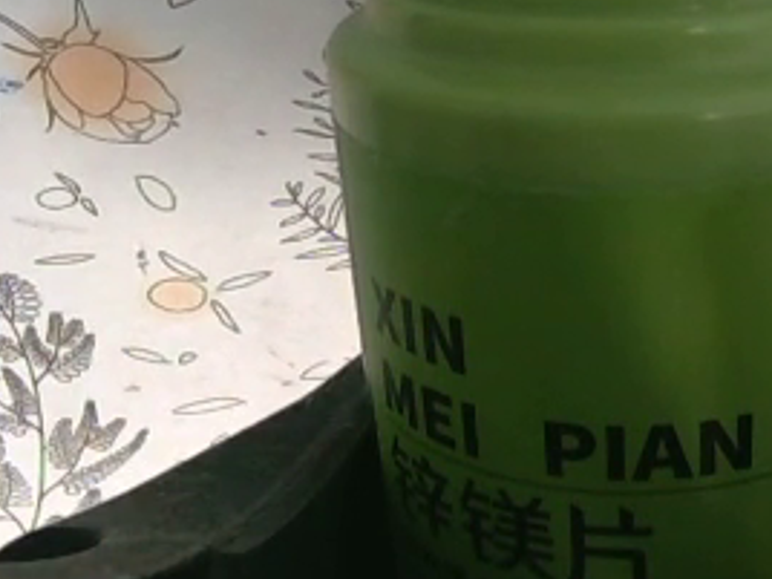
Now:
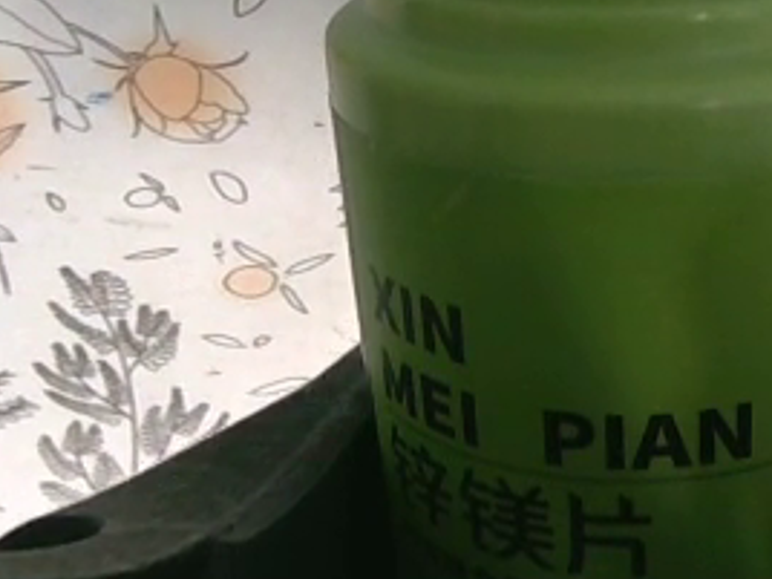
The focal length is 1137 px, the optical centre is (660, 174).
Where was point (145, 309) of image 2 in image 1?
[56, 317]
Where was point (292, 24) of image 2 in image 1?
[234, 20]
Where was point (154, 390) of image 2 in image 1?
[64, 402]
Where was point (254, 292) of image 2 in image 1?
[181, 306]
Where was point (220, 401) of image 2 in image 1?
[138, 418]
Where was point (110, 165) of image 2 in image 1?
[20, 160]
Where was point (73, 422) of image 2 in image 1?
out of view
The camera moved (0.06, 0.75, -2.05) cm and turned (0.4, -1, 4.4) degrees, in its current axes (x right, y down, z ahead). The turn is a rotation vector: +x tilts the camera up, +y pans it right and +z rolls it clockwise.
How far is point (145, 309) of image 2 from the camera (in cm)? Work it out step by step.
Match in image 1: (56, 317)
Lens distortion: small
Corrected for the turn = (56, 317) rotated by (-0.4, 1, -4.4) degrees = (93, 369)
Disparity in y = 369 − 309 = 60 px
Pixels from centre = 369 − 174 = 195 px
Depth = (focal length × move down − pixels from centre × move ahead) / disparity = (1137 × 0.75 − 195 × (-2.05)) / 60 = (852.75 − (-399.75)) / 60 = 1252.5 / 60 = 20.9 cm
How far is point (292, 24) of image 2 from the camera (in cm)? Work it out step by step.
Match in image 1: (234, 20)
Lens distortion: small
Corrected for the turn = (234, 20) rotated by (-0.4, 1, -4.4) degrees = (247, 61)
Disparity in x = 247 − 292 = -45 px
Pixels from centre = 247 − 660 = -413 px
Depth = (focal length × move right − pixels from centre × move ahead) / disparity = (1137 × 0.06 − (-413) × (-2.05)) / (-45) = (68.22 − 846.65) / (-45) = -778.43 / (-45) = 17.3 cm
